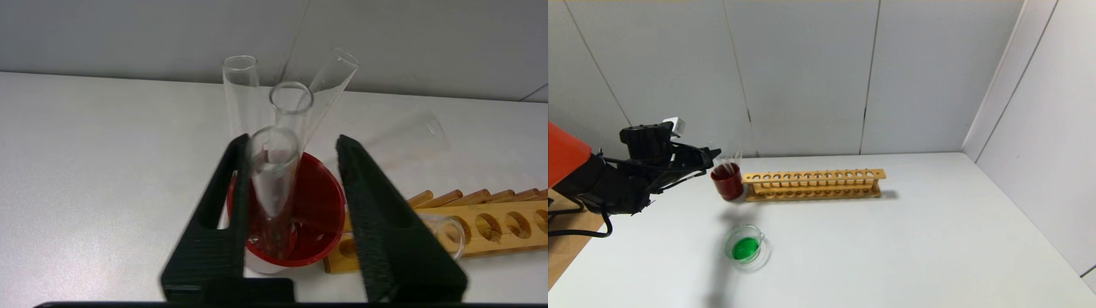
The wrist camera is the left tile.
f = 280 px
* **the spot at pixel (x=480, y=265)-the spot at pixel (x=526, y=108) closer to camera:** the spot at pixel (x=480, y=265)
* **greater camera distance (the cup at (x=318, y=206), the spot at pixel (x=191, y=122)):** the spot at pixel (x=191, y=122)
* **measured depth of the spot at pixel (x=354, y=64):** 35 centimetres
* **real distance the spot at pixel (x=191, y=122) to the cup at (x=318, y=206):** 17 centimetres
